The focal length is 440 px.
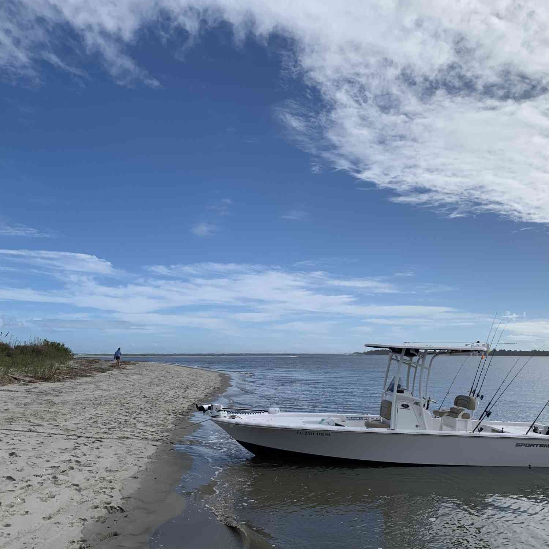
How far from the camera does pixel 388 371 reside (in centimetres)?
1243

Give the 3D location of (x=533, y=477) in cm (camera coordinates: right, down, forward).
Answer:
(649, 507, 1091)

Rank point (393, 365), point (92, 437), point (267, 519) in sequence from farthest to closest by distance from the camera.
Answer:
point (393, 365)
point (92, 437)
point (267, 519)

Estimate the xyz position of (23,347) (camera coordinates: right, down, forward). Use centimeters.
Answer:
(-1701, 497, 2952)

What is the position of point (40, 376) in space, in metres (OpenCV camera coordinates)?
(-11.68, 5.07, 21.75)

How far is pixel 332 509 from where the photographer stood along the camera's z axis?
827 cm

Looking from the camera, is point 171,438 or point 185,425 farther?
point 185,425

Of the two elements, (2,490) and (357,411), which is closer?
(2,490)

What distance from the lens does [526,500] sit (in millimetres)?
9539

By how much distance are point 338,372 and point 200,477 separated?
56.5 meters

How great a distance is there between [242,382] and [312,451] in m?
30.2

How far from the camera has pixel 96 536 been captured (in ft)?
18.6

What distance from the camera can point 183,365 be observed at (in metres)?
76.1

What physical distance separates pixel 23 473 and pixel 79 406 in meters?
7.85

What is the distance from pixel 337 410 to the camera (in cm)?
2212

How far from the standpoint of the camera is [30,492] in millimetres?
6477

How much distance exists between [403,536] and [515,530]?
7.73 ft

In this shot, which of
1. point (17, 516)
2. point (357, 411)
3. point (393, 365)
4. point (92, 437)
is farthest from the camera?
point (357, 411)

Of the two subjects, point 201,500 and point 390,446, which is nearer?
point 201,500

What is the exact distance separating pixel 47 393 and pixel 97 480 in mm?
11304

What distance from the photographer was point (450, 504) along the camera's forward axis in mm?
9055

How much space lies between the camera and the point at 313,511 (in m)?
8.09

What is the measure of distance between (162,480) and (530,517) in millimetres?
7314
